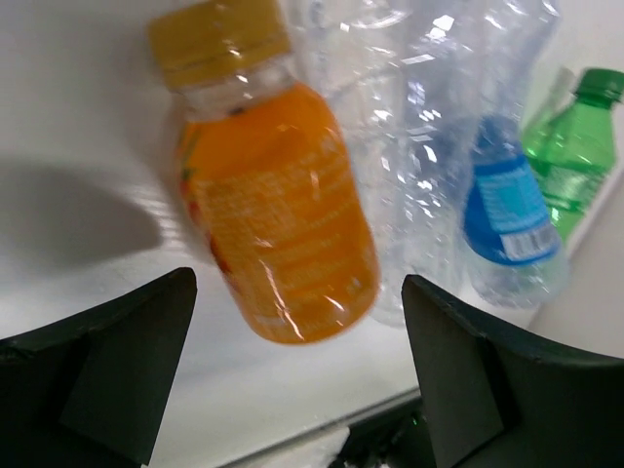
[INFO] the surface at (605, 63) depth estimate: 328 millimeters
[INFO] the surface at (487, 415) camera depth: 77 millimeters
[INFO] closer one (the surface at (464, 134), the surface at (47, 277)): the surface at (47, 277)
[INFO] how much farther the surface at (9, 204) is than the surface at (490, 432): 43 millimeters
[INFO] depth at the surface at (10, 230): 122 millimeters
